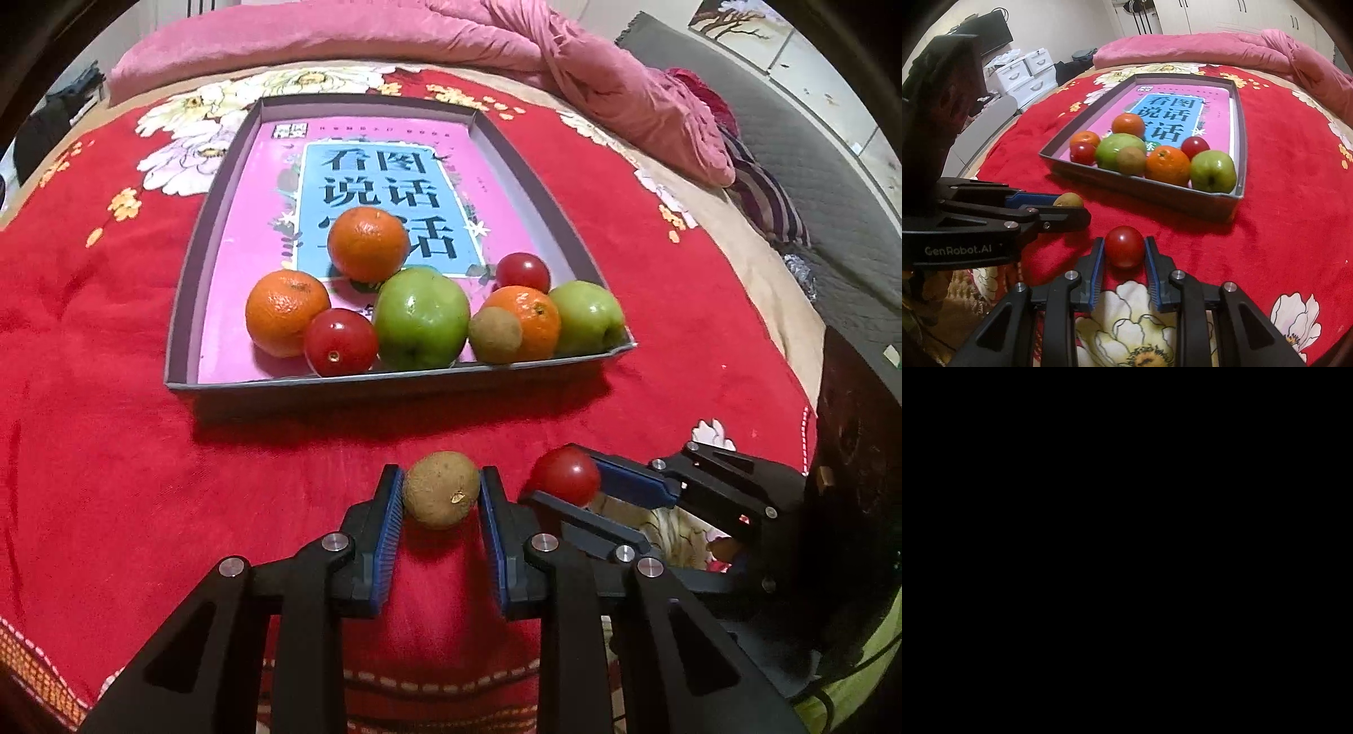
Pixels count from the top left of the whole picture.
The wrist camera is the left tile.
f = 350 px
### I'm about to grab the kiwi at [440, 491]. How wide is it? Use inches. Answer in JSON.
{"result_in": 1.0}

### Which lies at the greater depth: the kiwi at [440, 491] or the pink book at [253, 214]? Answer in JSON.
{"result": "pink book"}

